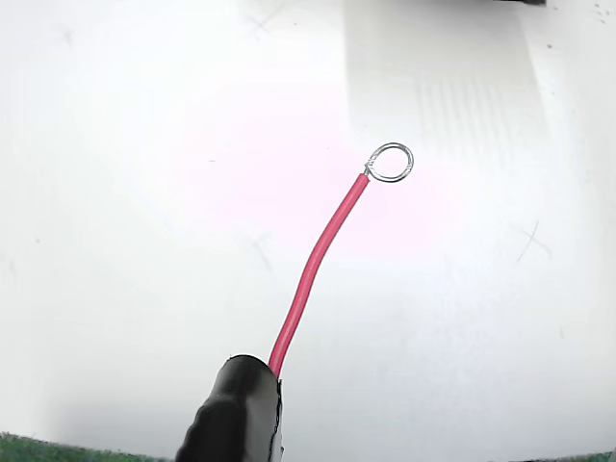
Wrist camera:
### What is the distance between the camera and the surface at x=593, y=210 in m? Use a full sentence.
From the viewpoint of this photo, the surface at x=593, y=210 is 0.260 meters away.

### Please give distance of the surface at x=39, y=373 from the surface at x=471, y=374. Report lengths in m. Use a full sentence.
A straight line from the surface at x=39, y=373 to the surface at x=471, y=374 would be 0.165 meters long.

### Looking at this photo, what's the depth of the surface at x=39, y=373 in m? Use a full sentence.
From the viewpoint of this photo, the surface at x=39, y=373 is 0.232 meters away.

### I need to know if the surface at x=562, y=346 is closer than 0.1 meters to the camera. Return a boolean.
false

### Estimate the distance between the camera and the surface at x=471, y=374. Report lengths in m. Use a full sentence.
The surface at x=471, y=374 is at a depth of 0.231 meters.

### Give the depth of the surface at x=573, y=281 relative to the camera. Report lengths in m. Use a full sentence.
The range from the camera to the surface at x=573, y=281 is 0.246 meters.

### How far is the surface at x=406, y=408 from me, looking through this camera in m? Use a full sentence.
The distance between the lens and the surface at x=406, y=408 is 0.227 meters.

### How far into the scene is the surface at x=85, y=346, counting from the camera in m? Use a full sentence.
The distance from the camera to the surface at x=85, y=346 comes out to 0.237 meters.

